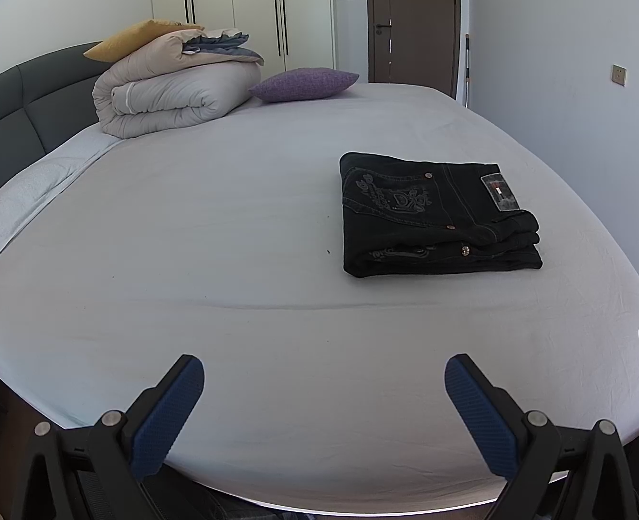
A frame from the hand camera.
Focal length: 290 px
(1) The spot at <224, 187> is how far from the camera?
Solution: 0.485 meters
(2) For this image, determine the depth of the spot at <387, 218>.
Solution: 0.316 meters
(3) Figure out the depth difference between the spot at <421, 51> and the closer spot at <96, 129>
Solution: 1.084 meters
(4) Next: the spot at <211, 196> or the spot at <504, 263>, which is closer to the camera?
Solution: the spot at <504, 263>
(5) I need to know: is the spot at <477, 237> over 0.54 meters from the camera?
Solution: no
